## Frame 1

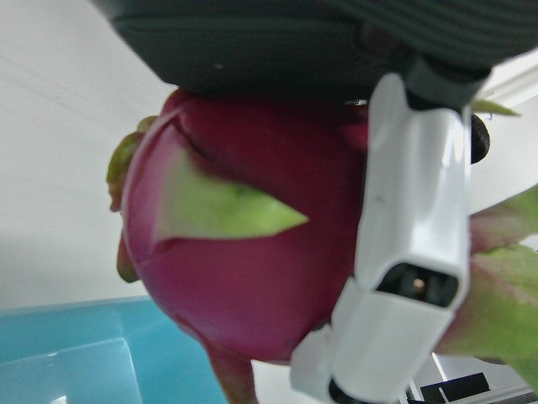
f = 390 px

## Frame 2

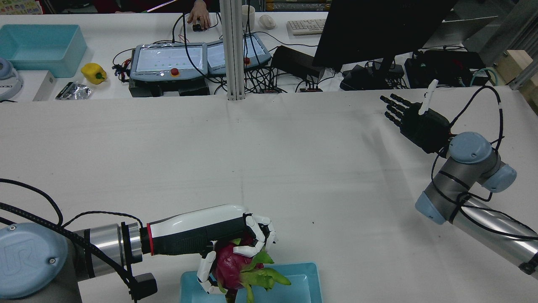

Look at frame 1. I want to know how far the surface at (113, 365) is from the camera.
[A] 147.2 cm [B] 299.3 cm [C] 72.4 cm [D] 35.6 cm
D
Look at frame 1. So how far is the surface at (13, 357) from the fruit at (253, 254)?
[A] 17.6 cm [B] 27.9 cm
B
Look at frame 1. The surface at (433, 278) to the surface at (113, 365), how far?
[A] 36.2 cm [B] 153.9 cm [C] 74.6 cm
A
